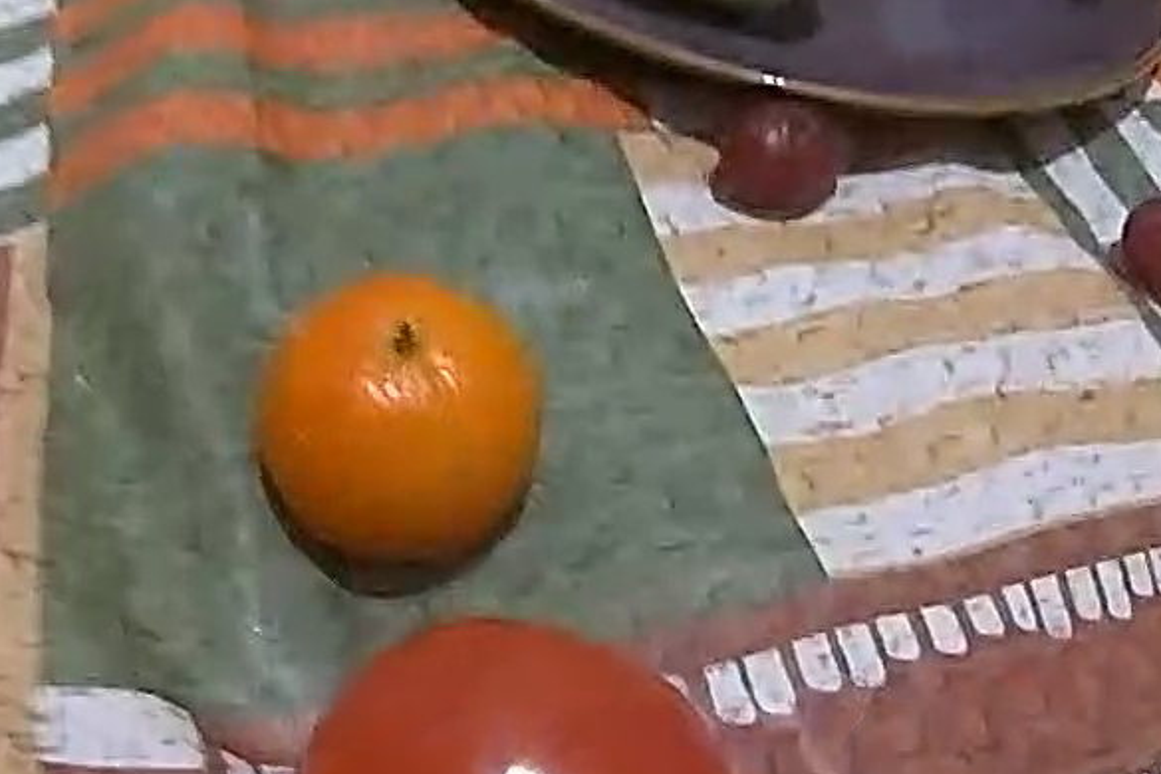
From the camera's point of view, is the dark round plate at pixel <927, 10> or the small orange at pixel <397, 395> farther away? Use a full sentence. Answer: Between the dark round plate at pixel <927, 10> and the small orange at pixel <397, 395>, the one that lies farther from the camera is the dark round plate.
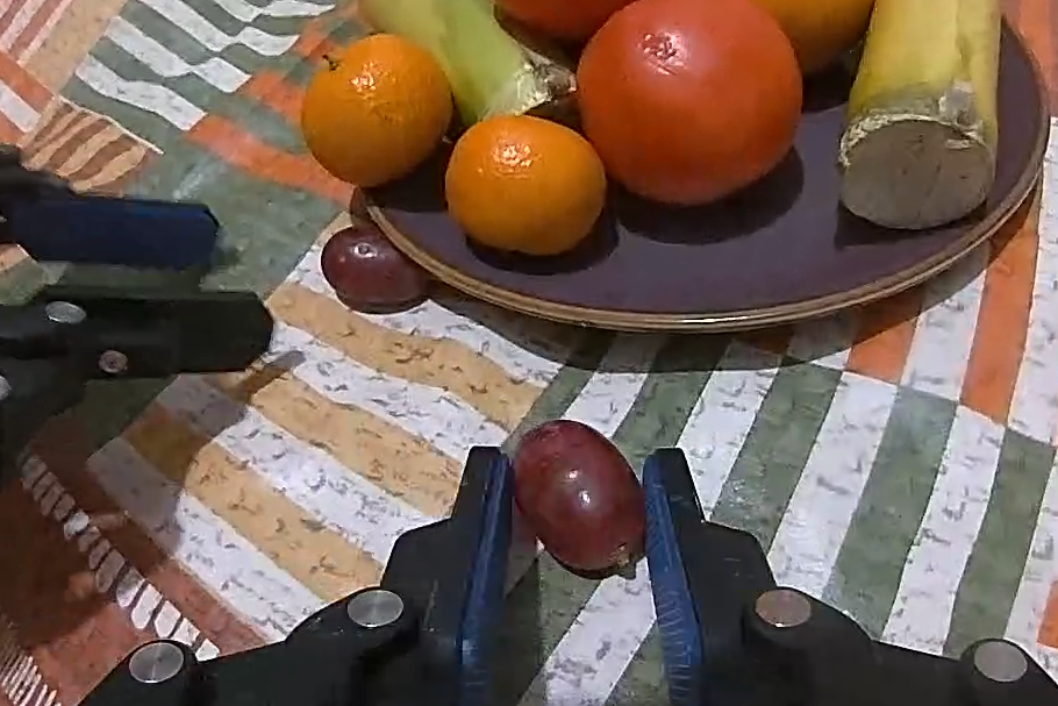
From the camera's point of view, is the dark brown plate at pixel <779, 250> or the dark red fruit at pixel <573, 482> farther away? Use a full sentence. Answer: Between the dark brown plate at pixel <779, 250> and the dark red fruit at pixel <573, 482>, the one that lies farther from the camera is the dark brown plate.
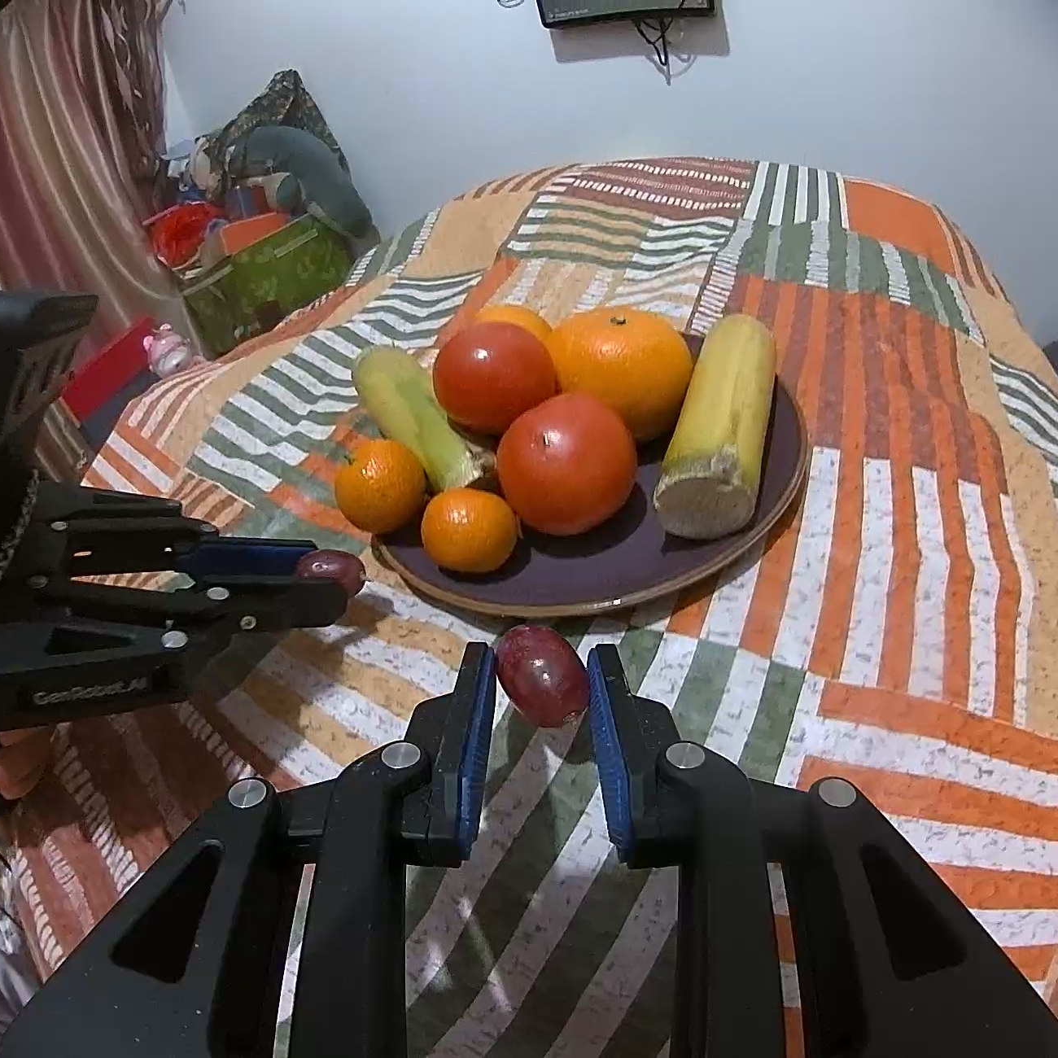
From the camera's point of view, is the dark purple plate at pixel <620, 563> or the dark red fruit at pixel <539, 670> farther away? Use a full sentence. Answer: Between the dark purple plate at pixel <620, 563> and the dark red fruit at pixel <539, 670>, the one that lies farther from the camera is the dark purple plate.
